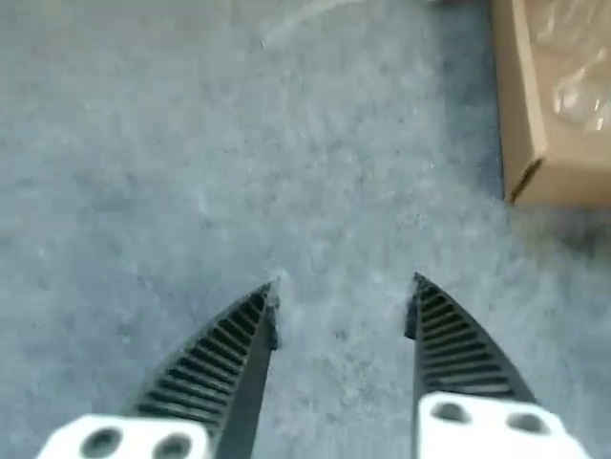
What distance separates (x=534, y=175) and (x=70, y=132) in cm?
25.2

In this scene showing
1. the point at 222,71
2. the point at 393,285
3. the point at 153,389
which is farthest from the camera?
the point at 222,71

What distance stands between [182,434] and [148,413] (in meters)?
0.013

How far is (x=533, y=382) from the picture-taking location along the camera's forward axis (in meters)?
0.173

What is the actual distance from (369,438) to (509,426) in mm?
108

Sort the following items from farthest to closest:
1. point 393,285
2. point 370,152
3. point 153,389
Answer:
point 370,152 > point 393,285 > point 153,389

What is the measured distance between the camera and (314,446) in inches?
6.86

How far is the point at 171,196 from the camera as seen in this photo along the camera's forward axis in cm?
23.2

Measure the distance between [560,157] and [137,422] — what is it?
0.169 m

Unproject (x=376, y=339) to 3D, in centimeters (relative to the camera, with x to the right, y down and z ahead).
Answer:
(3.1, 4.8, 18.7)

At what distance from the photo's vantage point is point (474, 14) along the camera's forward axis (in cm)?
25.4

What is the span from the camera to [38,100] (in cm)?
27.6

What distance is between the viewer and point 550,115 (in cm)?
21.8

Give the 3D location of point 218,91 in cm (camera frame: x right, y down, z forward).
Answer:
(-5.1, -8.2, 25.8)

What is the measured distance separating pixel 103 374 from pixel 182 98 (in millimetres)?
158

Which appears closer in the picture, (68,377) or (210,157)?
(68,377)

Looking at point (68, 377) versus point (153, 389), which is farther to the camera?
point (68, 377)

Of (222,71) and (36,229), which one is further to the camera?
(222,71)

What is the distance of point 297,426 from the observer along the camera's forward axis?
0.178 meters

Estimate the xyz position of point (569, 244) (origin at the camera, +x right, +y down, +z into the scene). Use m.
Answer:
(0.118, 0.007, 0.192)

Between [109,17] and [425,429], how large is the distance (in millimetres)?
327

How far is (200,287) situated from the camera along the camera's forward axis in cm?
20.8

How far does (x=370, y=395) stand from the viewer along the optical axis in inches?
7.04
